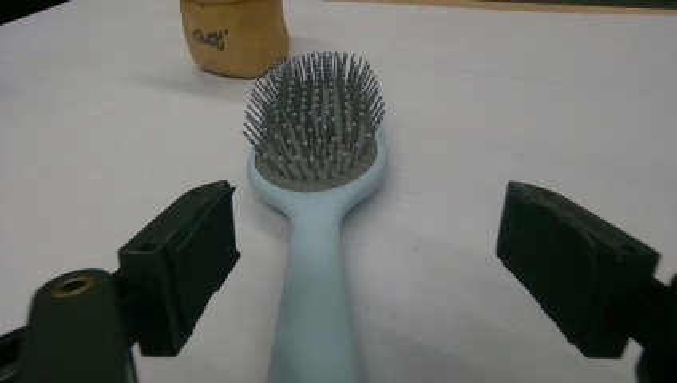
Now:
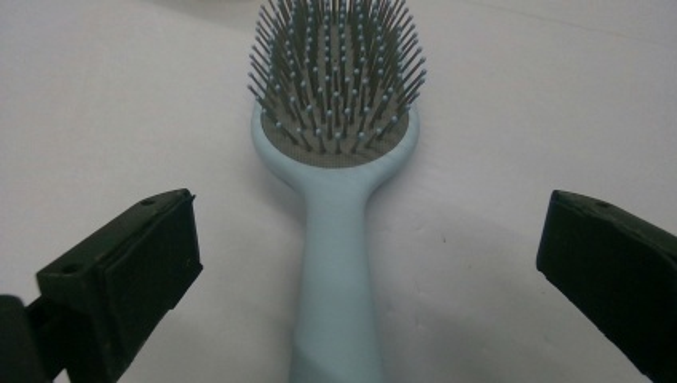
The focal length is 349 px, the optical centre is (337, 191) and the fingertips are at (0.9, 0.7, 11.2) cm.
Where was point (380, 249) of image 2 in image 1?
[359, 260]
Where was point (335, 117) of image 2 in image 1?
[312, 148]
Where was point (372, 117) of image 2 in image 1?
[343, 147]
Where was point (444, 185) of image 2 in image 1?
[414, 206]
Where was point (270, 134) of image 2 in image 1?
[262, 170]
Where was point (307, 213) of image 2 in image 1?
[291, 229]
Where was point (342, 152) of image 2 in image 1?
[320, 178]
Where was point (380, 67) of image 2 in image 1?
[346, 111]
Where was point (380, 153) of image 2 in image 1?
[353, 178]
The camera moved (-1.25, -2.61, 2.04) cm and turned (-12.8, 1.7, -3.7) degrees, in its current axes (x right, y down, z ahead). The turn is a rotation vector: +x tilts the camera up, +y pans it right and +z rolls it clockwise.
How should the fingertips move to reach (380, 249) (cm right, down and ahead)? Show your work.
Same point in image 1: (359, 260)
Lens distortion: small
Without the rotation = (359, 260) rotated by (12.8, -1.7, 3.7) degrees = (346, 182)
Parallax in y = 182 - 249 = -67 px
Pixels from centre = 182 - 191 = -9 px
Depth = (focal length * move down - pixels from centre * move ahead) / parallax = (349 * (-2.61) - (-9) * 2.04) / (-67) = (-910.89 - (-18.36)) / (-67) = -892.53 / (-67) = 13.3 cm
Right of the camera = (x - centre x) * depth / focal length = (380 - 337) * 13.3 / 349 = 1.6 cm
Down from the camera = (y - centre y) * depth / focal length = (249 - 191) * 13.3 / 349 = 2.2 cm
Offset = (right, down, depth) - fingertips = (1.6, 2.2, 13.3) - (0.9, 0.7, 11.2) = (0.7, 1.5, 2.1) cm
Between the fingers? no
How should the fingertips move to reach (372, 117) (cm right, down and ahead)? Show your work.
Same point in image 1: (343, 147)
Lens distortion: small
Without the rotation = (343, 147) rotated by (12.8, -1.7, 3.7) degrees = (338, 64)
Parallax in y = 64 - 117 = -53 px
Pixels from centre = 64 - 191 = -127 px
Depth = (focal length * move down - pixels from centre * move ahead) / parallax = (349 * (-2.61) - (-127) * 2.04) / (-53) = (-910.89 - (-259.08)) / (-53) = -651.81 / (-53) = 12.3 cm
Right of the camera = (x - centre x) * depth / focal length = (372 - 337) * 12.3 / 349 = 1.2 cm
Down from the camera = (y - centre y) * depth / focal length = (117 - 191) * 12.3 / 349 = -2.6 cm
Offset = (right, down, depth) - fingertips = (1.2, -2.6, 12.3) - (0.9, 0.7, 11.2) = (0.3, -3.3, 1.1) cm
Between the fingers? no
